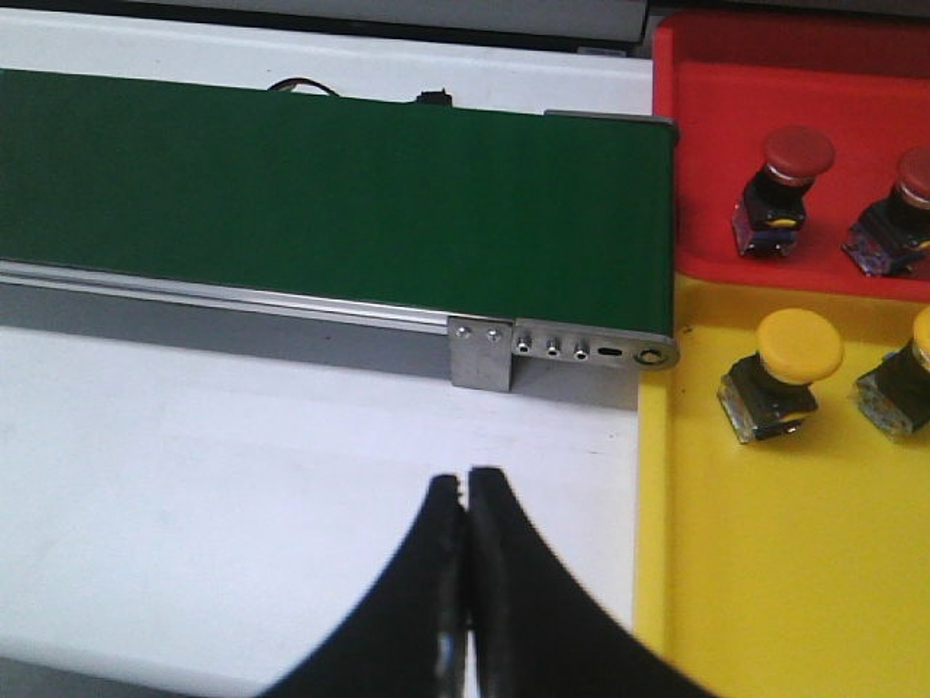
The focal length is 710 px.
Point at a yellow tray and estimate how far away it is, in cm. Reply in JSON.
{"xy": [782, 567], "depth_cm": 34.6}
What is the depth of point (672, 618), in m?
0.33
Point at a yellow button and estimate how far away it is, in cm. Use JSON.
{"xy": [799, 345], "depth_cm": 32.5}
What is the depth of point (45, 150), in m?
0.42
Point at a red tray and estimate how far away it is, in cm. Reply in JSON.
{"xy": [741, 76], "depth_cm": 54.1}
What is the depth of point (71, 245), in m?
0.38
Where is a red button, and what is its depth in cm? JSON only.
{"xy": [799, 151], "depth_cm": 39.0}
